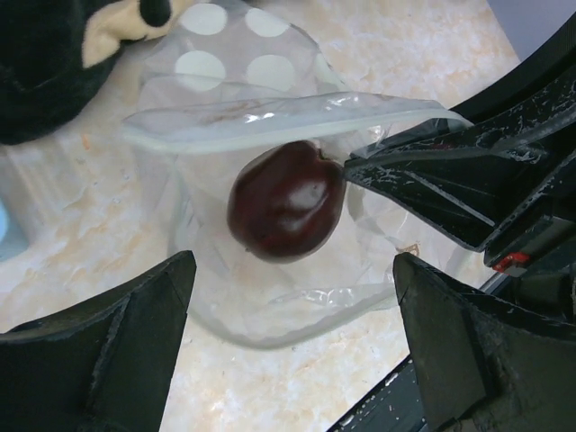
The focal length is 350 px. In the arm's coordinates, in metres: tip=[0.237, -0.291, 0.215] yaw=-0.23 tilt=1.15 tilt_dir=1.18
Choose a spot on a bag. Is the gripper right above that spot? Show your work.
Bag: pixel (225, 72)
Where the gripper would land: (226, 286)
Gap right in the image ≈ -0.030 m
Gap up in the image ≈ 0.117 m
Image right, in the arm's axes = (cos(yaw), sin(yaw)) = (cos(-0.23), sin(-0.23)) = (0.974, -0.228)
Image up, in the arm's axes = (-sin(yaw), cos(yaw)) = (0.228, 0.974)
Move = gap right · image right + gap up · image up = -0.030 · (0.974, -0.228) + 0.117 · (0.228, 0.974) = (-0.003, 0.121) m
New position = tip + move = (0.237, -0.291) + (-0.003, 0.121) = (0.234, -0.170) m
Distance to move = √((-0.003)² + 0.121²) = 0.121 m
Lined up (within 0.02 m)? 0.121 ≥ 0.02, so no
